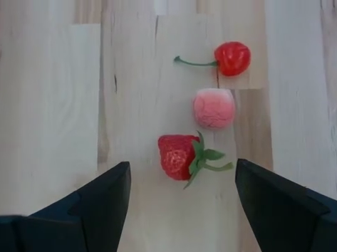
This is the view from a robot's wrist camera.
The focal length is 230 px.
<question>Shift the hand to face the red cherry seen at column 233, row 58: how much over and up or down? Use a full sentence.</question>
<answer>The sideways and vertical offset from the gripper's axis to the red cherry seen at column 233, row 58 is 4.1 cm right and 4.8 cm up.</answer>
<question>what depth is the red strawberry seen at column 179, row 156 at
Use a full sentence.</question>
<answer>The depth of the red strawberry seen at column 179, row 156 is 14.5 cm.</answer>
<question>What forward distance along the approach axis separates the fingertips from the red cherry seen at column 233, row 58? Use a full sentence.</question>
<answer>For the fingertips to be even with the red cherry seen at column 233, row 58, the arm must advance 7.2 cm.</answer>
